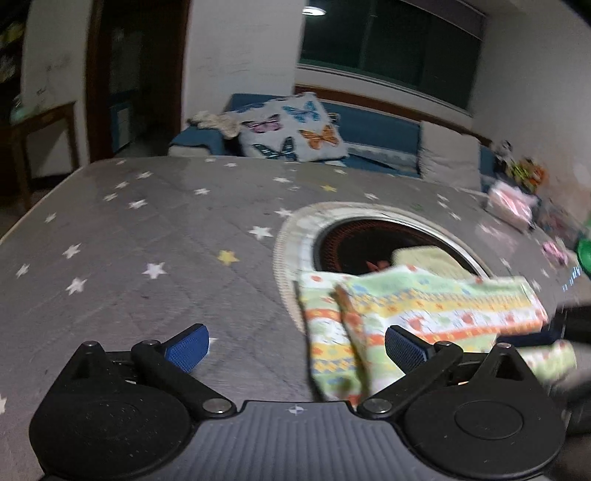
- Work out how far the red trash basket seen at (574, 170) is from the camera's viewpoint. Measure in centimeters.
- Not in frame.
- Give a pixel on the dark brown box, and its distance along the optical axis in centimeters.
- Dark brown box not found.
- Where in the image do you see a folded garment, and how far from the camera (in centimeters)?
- (417, 311), 22.1 cm
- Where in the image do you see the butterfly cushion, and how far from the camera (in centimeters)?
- (292, 128), 139.9 cm
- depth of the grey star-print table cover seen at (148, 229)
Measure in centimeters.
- 29.8 cm.
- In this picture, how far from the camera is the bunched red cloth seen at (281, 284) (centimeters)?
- Bunched red cloth not visible.
